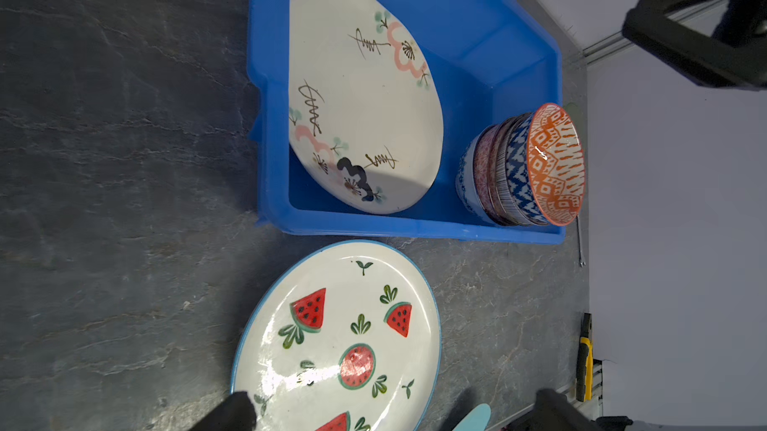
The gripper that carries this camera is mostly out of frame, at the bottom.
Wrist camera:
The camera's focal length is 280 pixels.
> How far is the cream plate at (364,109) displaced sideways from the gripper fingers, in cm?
2.0 cm to the left
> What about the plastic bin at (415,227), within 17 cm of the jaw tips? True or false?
true
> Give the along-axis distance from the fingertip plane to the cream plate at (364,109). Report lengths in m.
0.251 m
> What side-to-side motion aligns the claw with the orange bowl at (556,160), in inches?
8.0 in to the right
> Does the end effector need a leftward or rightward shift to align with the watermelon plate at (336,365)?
left
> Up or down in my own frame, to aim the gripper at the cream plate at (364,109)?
up
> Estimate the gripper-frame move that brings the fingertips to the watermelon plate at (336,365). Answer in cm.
4.4 cm to the left, 11.8 cm down, 12.4 cm forward
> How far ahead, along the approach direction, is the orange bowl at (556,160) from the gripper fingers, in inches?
11.1 in
